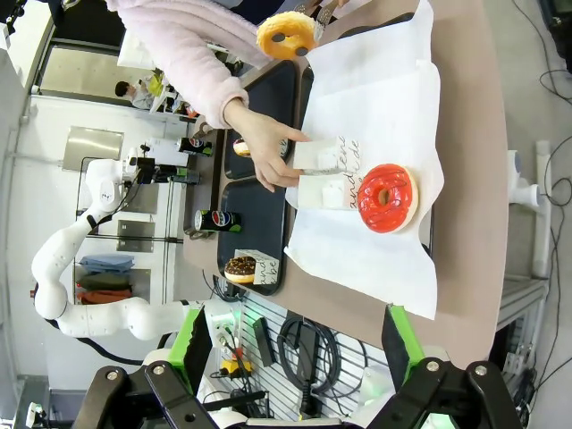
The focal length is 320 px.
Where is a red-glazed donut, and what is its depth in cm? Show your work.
Position in the image: (388, 196)
Opposite edges: (387, 164), (387, 231)
Size in the image = 231 − 164 = 67 px
Physical size ≈ 8.9 cm
Distance from the camera = focal length × physical size ÷ size in the image = 320 × 8.9 ÷ 67 = 42.5 cm
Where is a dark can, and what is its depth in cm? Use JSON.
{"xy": [207, 219], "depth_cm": 77.9}
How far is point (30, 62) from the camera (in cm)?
251.7
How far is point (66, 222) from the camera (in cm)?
310.9
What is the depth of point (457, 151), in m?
0.366
